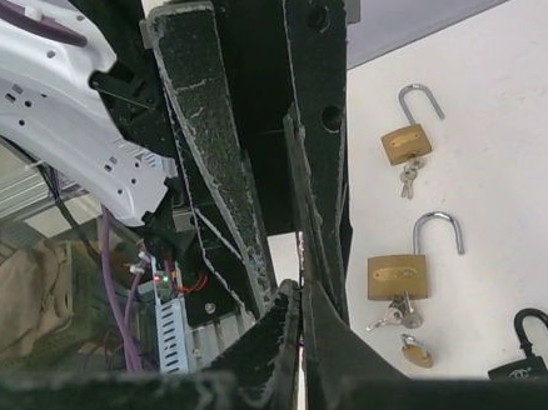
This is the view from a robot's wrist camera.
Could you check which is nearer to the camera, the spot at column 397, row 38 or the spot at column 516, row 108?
The spot at column 516, row 108.
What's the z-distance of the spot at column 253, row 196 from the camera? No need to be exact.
Roughly 0.16m.
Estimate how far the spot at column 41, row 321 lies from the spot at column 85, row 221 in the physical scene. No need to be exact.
Roughly 0.21m.
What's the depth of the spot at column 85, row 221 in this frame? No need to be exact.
Roughly 0.92m.
